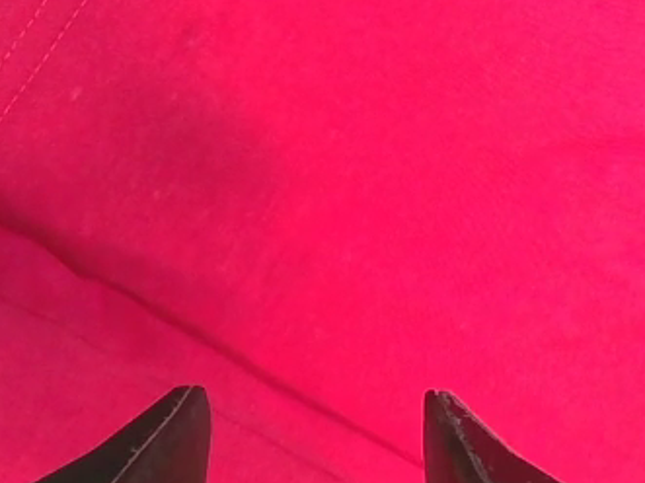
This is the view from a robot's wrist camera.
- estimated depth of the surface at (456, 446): 0.107 meters
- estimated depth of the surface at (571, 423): 0.274 meters
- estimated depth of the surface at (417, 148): 0.225 meters
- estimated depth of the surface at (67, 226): 0.194 meters
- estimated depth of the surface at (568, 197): 0.249 meters
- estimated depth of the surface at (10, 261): 0.183 meters
